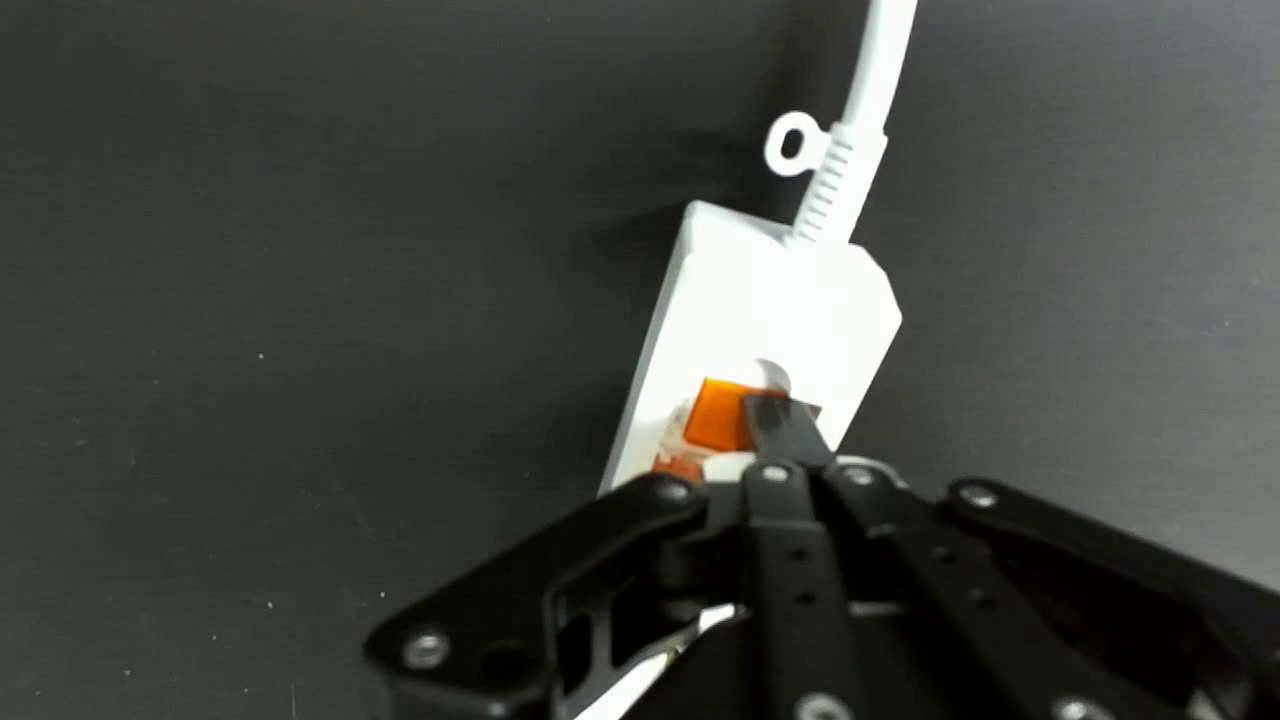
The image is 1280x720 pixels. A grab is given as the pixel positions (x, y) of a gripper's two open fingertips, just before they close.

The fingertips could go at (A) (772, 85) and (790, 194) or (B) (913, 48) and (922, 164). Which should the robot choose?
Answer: A

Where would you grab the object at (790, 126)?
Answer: [[722, 124], [852, 152]]

